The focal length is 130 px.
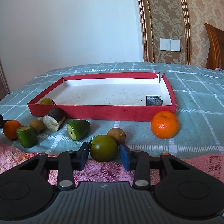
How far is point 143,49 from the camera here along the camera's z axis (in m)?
0.804

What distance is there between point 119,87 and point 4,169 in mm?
333

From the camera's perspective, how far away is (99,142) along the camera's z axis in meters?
0.149

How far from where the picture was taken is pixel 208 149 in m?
0.149

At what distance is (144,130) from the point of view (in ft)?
0.669

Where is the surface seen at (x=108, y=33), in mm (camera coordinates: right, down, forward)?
(-20, -569, 811)

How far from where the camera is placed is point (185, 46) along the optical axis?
79.1 centimetres

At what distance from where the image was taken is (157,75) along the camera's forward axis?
35.3cm

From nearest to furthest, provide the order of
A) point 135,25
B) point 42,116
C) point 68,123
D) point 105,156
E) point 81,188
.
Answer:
point 81,188, point 105,156, point 68,123, point 42,116, point 135,25

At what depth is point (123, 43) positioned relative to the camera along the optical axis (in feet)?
2.815

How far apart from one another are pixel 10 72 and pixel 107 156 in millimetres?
1214

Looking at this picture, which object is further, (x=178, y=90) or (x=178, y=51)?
(x=178, y=51)

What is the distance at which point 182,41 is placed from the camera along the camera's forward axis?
2.524 feet

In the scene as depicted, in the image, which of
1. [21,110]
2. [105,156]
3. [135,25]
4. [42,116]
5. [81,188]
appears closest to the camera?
[81,188]

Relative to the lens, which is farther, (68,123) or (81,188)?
(68,123)

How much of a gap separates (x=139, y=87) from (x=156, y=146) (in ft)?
0.697

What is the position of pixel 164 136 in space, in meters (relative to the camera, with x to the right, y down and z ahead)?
(0.077, 0.034, 0.174)

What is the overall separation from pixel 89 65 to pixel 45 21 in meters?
0.559

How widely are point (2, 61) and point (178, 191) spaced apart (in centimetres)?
135.7

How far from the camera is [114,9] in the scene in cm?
71.8

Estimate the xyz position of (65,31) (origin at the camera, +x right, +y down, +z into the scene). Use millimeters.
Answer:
(-330, -595, 774)

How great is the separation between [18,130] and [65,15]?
0.931m
